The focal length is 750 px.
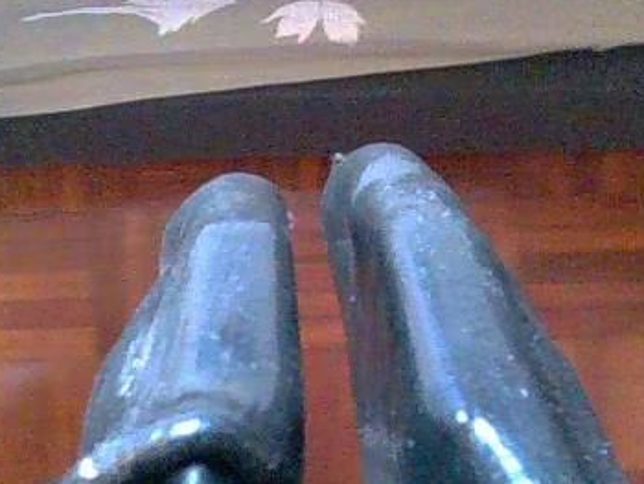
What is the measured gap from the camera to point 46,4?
31.9cm

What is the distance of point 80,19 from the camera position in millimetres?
335

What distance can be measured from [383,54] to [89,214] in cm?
36.1

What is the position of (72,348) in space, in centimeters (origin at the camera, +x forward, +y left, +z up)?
(65.1, 22.5, -9.6)

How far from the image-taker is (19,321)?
25.66 inches

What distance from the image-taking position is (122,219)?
65.7cm

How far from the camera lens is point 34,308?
0.653m

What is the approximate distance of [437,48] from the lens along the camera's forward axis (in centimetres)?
39.6

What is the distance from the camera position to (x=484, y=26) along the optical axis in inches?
14.64

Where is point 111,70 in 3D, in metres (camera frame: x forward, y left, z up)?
(0.386, 0.109, 0.088)

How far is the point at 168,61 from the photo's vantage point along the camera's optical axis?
0.388 metres

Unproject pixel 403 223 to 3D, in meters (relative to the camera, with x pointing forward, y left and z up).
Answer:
(0.072, -0.008, 0.002)

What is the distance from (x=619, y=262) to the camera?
0.697 metres
